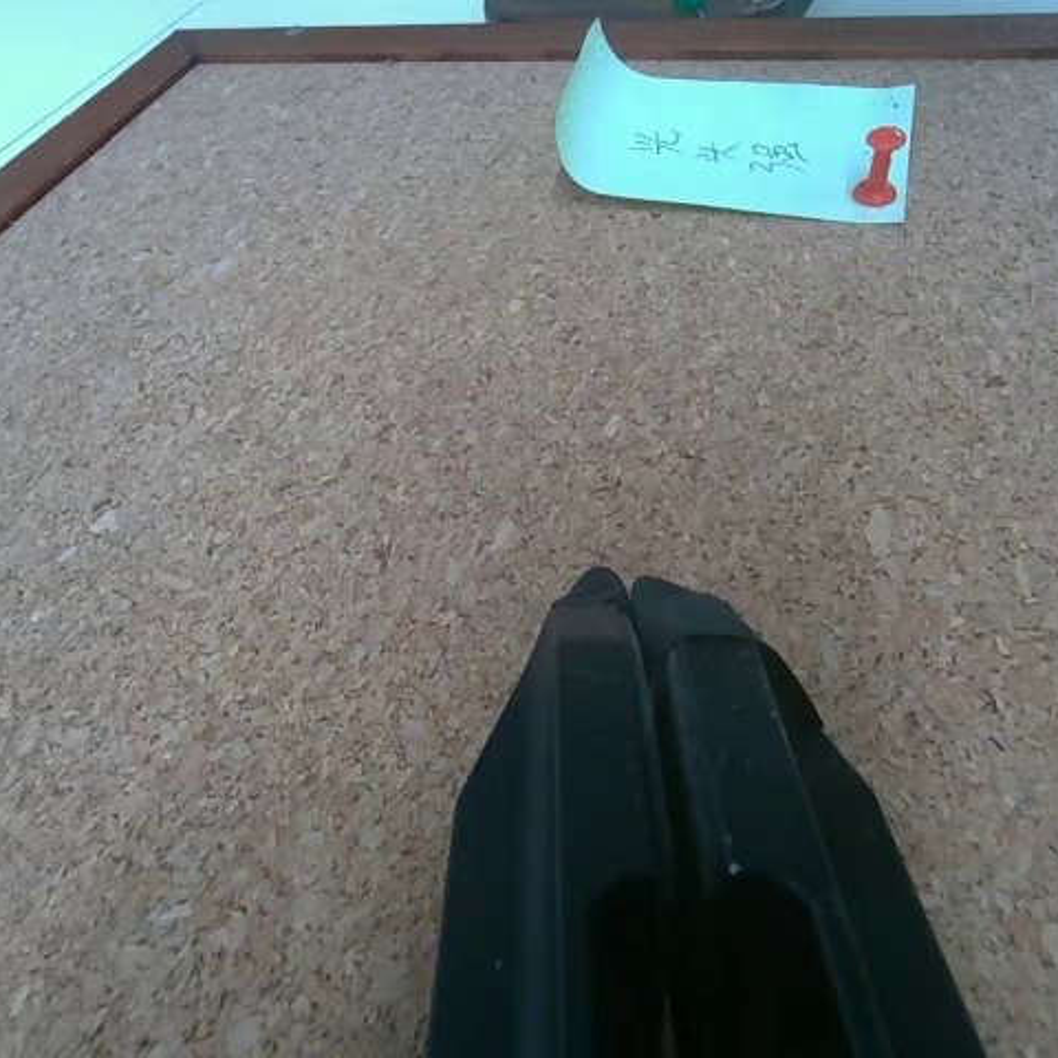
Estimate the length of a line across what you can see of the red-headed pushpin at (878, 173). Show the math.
Physical size ≈ 1.3 cm
Endpoints: (872, 205), (887, 127)
Size in pixels = sqrt((887 - 872)^2 + (205 - 127)^2) = 79 px
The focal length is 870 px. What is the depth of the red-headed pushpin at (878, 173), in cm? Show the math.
Depth = focal length * physical size / size in pixels = 870 * 1.3 / 79 = 14.3 cm
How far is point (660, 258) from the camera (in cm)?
15.6
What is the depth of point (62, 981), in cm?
8.8
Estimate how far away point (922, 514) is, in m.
0.11
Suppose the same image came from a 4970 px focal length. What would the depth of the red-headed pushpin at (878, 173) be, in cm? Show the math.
Depth = focal length * physical size / size in pixels = 4970 * 1.3 / 79 = 81.8 cm
